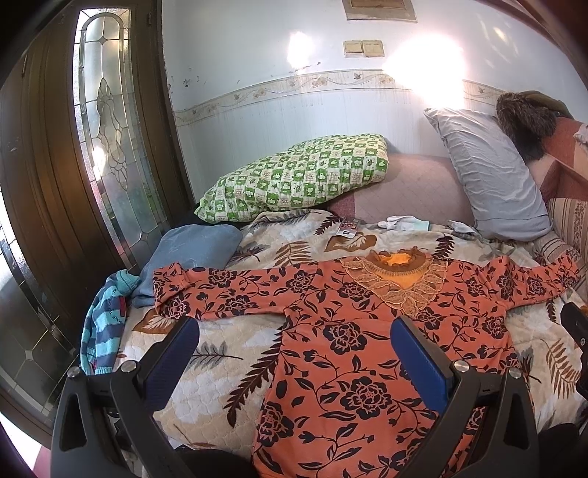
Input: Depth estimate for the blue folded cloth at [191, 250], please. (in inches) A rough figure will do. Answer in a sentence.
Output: The blue folded cloth at [191, 250] lies at roughly 24 in from the camera.
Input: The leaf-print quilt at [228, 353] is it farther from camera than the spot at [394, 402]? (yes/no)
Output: yes
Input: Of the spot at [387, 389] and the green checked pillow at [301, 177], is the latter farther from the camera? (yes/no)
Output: yes
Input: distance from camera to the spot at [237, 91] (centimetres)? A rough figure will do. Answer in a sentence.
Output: The spot at [237, 91] is at a depth of 92 cm.
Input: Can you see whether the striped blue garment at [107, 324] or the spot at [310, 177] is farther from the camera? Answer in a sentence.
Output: In this photo, of the striped blue garment at [107, 324] and the spot at [310, 177], the more distant one is the spot at [310, 177].
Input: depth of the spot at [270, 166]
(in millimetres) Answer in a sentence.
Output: The depth of the spot at [270, 166] is 743 mm.
